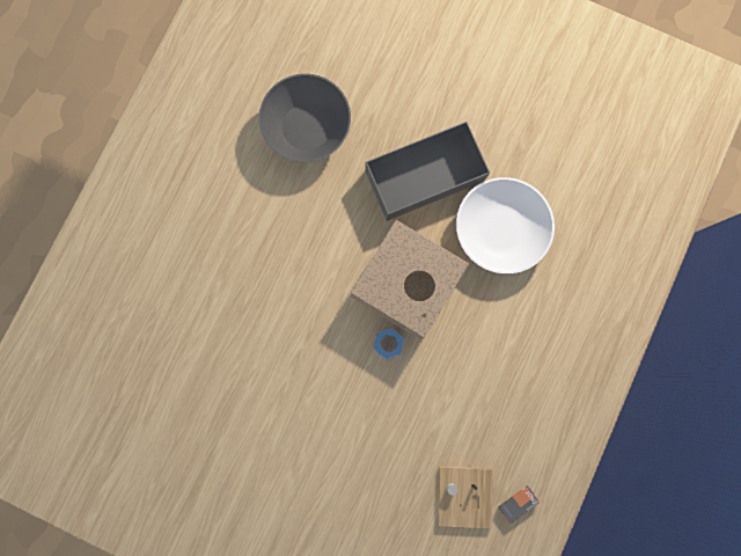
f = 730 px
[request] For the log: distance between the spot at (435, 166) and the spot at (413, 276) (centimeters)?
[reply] 17.1 cm
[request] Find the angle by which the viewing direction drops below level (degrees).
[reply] 82 degrees
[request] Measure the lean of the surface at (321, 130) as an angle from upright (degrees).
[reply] 90 degrees
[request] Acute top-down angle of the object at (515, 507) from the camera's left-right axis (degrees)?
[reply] 35 degrees
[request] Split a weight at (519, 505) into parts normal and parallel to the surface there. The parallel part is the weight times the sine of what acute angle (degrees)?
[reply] 0 degrees
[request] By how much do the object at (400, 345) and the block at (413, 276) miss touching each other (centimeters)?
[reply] 0.8 cm
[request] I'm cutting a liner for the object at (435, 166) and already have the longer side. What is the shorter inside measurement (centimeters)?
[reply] 7.9 cm
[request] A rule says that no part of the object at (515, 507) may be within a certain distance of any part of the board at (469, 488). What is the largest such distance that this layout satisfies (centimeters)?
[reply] 0.9 cm
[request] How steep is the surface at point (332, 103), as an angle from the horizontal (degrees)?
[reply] 51 degrees
